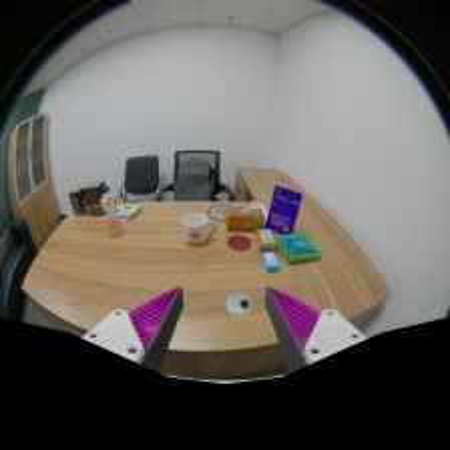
Query: Width of the white cup greater than 0.09 m? Return a boolean.
Result: True
Query: Depth estimate for the white cup, please. (Unit: metres)
Result: 0.592
